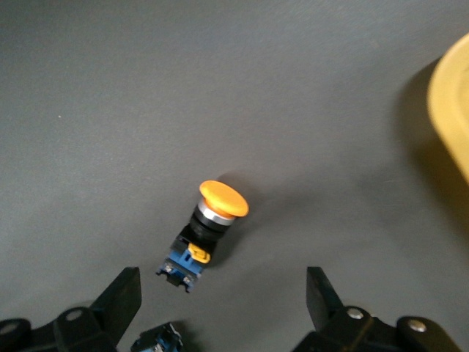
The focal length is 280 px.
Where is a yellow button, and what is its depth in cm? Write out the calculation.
Position in the image: (223, 199)
Edges: (200, 184), (245, 214)
Span in the image = sqrt((245 - 200)**2 + (214 - 184)**2) = 54 px
Real span ~ 3.9 cm
Depth = focal length * real span / span in the image = 280 * 3.9 / 54 = 20.2 cm
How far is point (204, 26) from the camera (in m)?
0.203
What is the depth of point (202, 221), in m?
0.203
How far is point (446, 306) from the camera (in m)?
0.224
